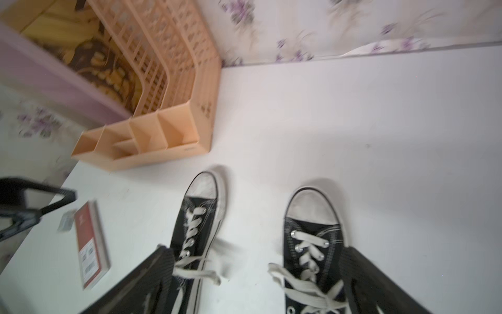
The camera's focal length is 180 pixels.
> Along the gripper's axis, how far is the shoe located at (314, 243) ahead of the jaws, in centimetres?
Approximately 9.4 centimetres.
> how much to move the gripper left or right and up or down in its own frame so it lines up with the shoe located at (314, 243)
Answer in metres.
The gripper should go 0.080 metres right and 0.107 metres down.
